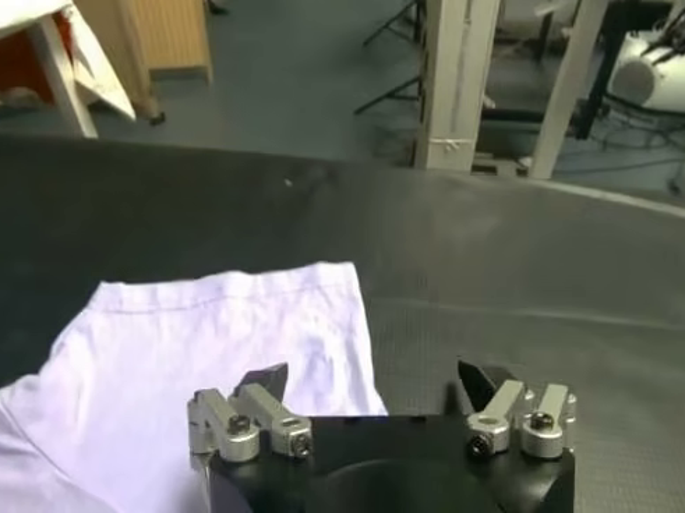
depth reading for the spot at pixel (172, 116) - 222.1 cm
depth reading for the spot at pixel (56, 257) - 29.9 cm
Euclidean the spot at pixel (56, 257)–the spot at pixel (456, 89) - 90.0 cm
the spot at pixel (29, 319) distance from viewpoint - 26.1 cm
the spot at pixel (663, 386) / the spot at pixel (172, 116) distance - 234.0 cm
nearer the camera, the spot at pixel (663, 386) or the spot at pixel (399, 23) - the spot at pixel (663, 386)
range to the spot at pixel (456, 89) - 99.9 cm
